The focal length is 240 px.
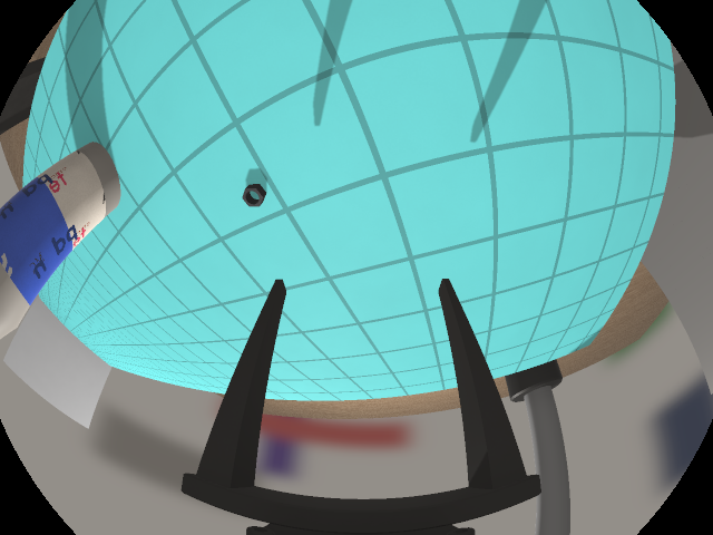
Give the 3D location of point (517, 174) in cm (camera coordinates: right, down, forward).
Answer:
(7.4, -4.3, 8.8)

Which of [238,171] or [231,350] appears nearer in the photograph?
[238,171]

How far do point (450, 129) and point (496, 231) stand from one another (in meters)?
0.059

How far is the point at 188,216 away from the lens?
11.3 centimetres

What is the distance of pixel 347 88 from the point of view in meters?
0.072

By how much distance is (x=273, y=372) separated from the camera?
253 millimetres

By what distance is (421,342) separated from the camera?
18.4cm

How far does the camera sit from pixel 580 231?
10.2cm

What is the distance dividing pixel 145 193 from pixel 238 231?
7.1 cm

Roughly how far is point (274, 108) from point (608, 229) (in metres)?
0.206

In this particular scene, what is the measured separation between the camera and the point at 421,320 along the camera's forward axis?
16.3 cm

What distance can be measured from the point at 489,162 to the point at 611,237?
4.90 inches

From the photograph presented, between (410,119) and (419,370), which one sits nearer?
(410,119)

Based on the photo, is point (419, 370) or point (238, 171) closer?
point (238, 171)

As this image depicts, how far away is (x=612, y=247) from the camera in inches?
4.14

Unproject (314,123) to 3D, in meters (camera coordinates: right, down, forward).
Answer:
(-0.016, -0.057, 0.082)

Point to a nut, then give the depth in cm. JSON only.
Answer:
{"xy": [251, 198], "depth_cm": 10.4}

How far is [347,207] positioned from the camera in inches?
4.25
